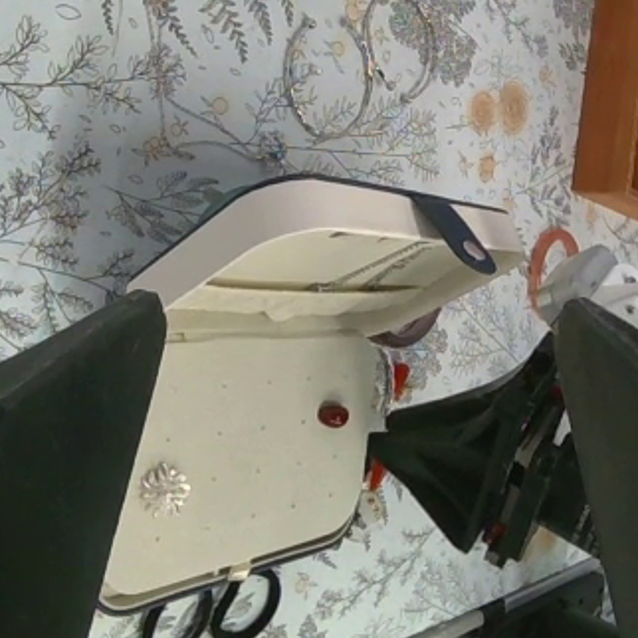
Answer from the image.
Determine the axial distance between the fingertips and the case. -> 9.7 centimetres.
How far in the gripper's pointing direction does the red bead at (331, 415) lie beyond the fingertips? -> 8.5 centimetres.
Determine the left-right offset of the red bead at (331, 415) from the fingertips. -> Left 1.4 centimetres.
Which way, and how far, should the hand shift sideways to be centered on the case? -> Left 2.1 centimetres.
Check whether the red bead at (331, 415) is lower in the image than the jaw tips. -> Yes.
